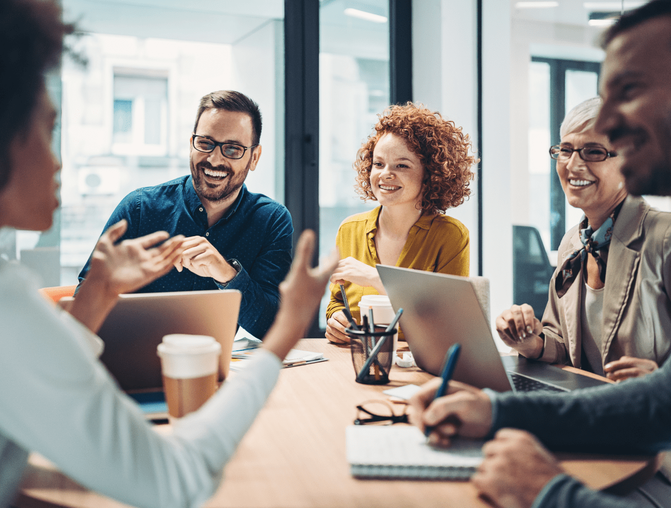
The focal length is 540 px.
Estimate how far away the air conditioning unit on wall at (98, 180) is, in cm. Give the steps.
Endpoints: (77, 180), (119, 180)
Real span ≈ 22.6 cm
Apparent span = 119 − 77 = 42 px
Depth = focal length × real span ÷ apparent span = 540 × 22.6 ÷ 42 = 290.6 cm
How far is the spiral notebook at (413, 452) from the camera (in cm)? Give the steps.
Endpoints: (346, 451), (482, 453)
Real span ≈ 21.7 cm
Apparent span = √((482 − 346)² + (453 − 451)²) = 136 px
Depth = focal length × real span ÷ apparent span = 540 × 21.7 ÷ 136 = 86.2 cm
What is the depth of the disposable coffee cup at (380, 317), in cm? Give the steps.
Endpoints: (366, 295), (394, 363)
Real span ≈ 20.5 cm
Apparent span = √((394 − 366)² + (363 − 295)²) = 74 px
Depth = focal length × real span ÷ apparent span = 540 × 20.5 ÷ 74 = 149.6 cm
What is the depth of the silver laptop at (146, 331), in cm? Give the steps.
Endpoints: (97, 334), (234, 334)
Real span ≈ 29.9 cm
Apparent span = 234 − 97 = 137 px
Depth = focal length × real span ÷ apparent span = 540 × 29.9 ÷ 137 = 117.9 cm
